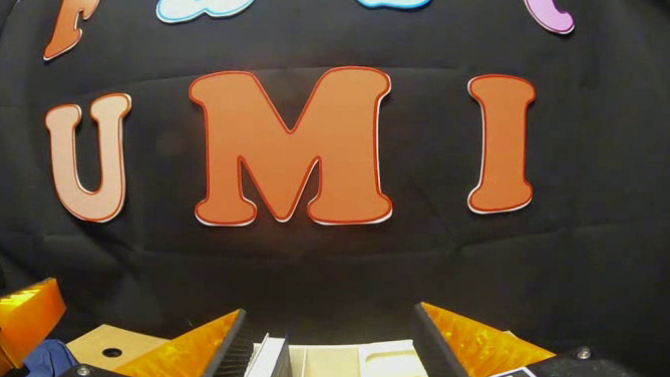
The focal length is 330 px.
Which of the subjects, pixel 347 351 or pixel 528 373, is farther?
pixel 347 351

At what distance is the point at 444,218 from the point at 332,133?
0.944ft

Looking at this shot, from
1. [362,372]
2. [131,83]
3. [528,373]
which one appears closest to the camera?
[528,373]

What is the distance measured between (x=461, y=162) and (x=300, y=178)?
31.6 centimetres

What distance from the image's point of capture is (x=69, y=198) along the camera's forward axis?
1.956ft

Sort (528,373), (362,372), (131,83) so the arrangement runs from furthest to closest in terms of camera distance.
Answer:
1. (131,83)
2. (362,372)
3. (528,373)

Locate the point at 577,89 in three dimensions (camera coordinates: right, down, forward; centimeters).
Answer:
(61.7, -26.7, 61.1)

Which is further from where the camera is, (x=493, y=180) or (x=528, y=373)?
(x=493, y=180)

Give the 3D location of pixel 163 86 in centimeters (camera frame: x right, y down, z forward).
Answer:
(-35.5, -23.7, 57.5)

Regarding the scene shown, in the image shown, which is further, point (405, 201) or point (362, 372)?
point (405, 201)

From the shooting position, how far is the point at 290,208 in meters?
0.59

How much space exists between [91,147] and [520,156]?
0.95m

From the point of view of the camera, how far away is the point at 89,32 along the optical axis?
57.1 centimetres

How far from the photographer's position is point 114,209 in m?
0.60

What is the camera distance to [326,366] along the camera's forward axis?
1.498 feet

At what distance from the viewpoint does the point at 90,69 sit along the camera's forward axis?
0.57 metres

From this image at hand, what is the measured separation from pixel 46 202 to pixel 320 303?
0.77 meters

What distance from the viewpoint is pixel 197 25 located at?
0.58 m

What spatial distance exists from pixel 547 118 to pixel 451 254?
1.341ft

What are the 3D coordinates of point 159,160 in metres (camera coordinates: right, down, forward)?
(-0.356, -0.060, 0.590)

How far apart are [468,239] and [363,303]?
0.27 metres

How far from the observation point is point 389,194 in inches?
23.65

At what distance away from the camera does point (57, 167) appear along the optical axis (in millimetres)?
585
